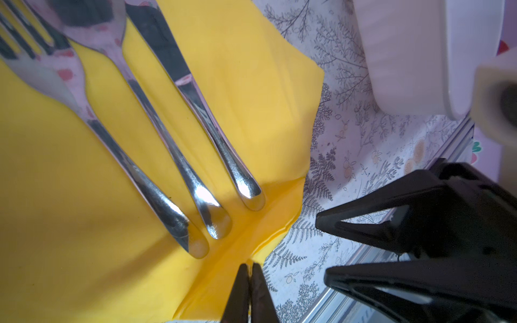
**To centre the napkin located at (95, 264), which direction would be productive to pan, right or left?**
Left.

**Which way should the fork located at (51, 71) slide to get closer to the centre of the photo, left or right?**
Right.

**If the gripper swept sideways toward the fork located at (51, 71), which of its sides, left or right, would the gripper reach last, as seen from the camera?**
Left.

